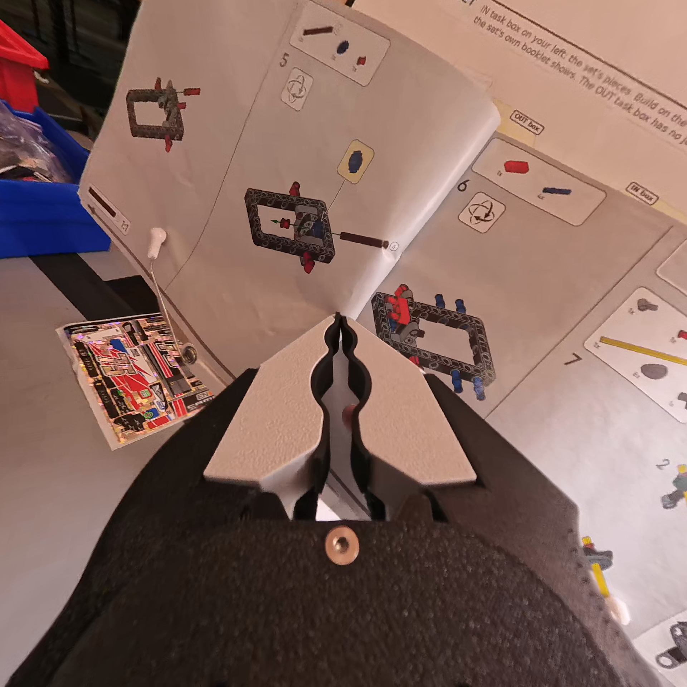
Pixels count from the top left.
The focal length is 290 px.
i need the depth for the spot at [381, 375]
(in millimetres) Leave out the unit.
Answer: 94
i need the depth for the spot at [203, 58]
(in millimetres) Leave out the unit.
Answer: 166
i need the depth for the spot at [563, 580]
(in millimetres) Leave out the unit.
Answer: 49
